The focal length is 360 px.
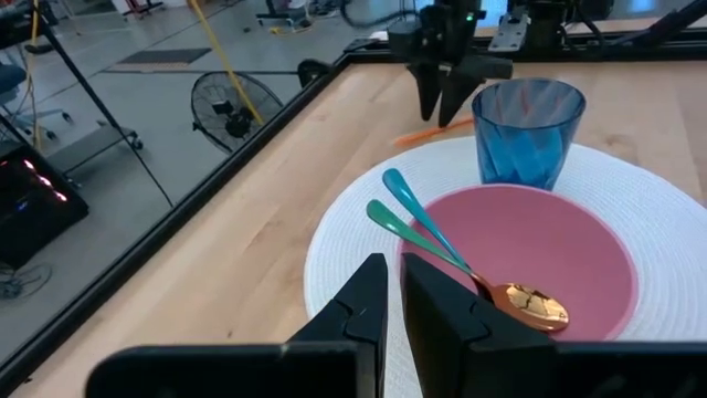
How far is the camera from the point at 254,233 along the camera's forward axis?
1.377ft

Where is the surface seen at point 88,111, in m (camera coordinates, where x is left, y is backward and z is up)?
(2.617, -3.462, 0.899)

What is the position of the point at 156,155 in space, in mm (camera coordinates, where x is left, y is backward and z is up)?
(1485, -2638, 354)

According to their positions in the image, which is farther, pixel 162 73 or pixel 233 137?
pixel 162 73

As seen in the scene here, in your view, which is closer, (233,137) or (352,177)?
(352,177)

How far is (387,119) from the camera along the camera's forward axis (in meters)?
0.551

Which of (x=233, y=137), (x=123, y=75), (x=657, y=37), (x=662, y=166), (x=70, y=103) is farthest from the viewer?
(x=123, y=75)

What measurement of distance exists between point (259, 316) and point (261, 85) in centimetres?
158.6

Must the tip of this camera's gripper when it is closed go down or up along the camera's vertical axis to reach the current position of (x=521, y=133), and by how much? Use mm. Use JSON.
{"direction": "up", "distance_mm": 74}

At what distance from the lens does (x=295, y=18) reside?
4.415 metres

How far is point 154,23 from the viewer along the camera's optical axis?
5.410 meters

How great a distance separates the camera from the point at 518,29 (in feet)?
1.997

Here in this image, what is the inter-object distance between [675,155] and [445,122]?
24.9 cm

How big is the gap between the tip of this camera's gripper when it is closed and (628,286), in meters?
0.185

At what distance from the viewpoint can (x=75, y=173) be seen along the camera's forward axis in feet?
8.845

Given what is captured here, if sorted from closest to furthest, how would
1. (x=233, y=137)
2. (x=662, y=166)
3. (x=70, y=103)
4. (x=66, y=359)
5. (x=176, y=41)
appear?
1. (x=66, y=359)
2. (x=662, y=166)
3. (x=233, y=137)
4. (x=70, y=103)
5. (x=176, y=41)

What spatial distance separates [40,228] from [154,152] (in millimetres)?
866

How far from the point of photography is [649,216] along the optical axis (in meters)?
0.325

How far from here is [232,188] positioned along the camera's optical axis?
498 mm

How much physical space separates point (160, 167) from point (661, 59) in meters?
2.676

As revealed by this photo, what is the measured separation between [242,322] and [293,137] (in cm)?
32.0

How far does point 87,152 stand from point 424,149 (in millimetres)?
3060

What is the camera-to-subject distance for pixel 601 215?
1.105 feet

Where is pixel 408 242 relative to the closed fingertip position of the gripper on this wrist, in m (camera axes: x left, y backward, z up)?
(-0.029, -0.163, -0.011)

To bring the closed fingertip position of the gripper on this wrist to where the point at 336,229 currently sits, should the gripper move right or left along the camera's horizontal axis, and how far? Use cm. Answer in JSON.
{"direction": "left", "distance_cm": 3.2}

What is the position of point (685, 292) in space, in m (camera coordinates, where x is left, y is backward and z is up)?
(-0.249, -0.269, -0.068)
